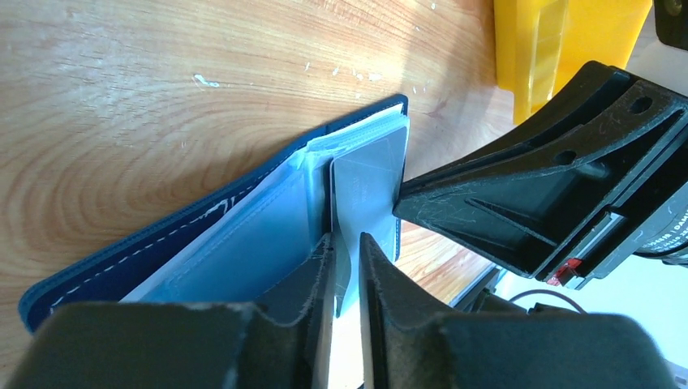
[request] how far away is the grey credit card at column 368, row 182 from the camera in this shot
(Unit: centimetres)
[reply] 15.9 centimetres.
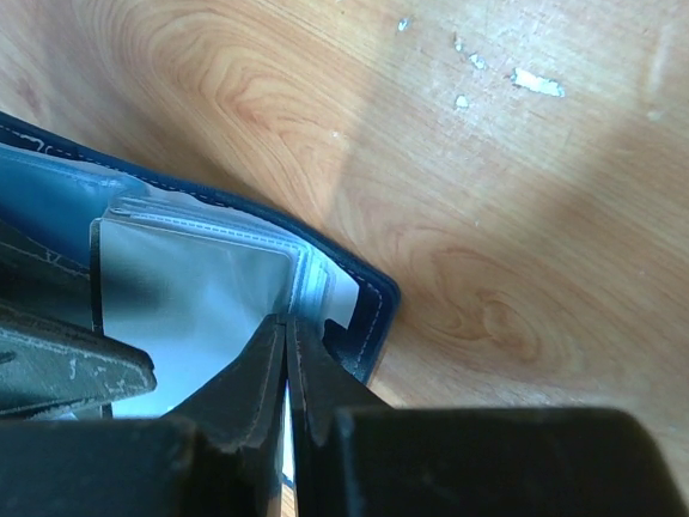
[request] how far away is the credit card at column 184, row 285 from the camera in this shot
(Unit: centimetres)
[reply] 13.3 centimetres.
